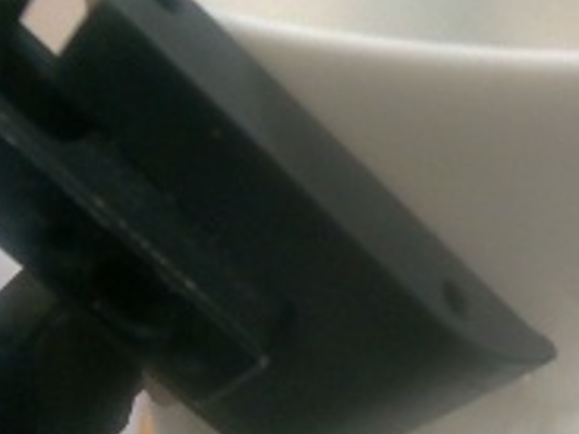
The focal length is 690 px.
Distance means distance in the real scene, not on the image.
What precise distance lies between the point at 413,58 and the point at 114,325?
0.100 feet

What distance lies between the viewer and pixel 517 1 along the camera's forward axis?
8.8cm

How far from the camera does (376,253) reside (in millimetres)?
51

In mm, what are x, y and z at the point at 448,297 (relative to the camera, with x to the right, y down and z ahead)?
(12, 6, 51)

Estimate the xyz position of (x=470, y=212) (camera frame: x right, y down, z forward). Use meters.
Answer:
(0.013, 0.000, 0.047)

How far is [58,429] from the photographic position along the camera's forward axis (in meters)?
0.068

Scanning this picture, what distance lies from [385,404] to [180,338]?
0.017 meters

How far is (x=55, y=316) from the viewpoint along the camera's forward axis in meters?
0.068

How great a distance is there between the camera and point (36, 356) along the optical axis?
0.063 metres

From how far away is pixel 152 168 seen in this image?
0.052 meters

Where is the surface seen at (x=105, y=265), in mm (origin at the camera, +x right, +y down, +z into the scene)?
(-13, 4, 51)

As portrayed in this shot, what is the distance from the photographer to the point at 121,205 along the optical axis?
0.050 meters

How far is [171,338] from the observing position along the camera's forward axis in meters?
0.053

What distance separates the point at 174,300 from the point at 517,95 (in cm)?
2.8

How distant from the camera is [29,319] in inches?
2.62

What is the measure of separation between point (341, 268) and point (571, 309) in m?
0.019
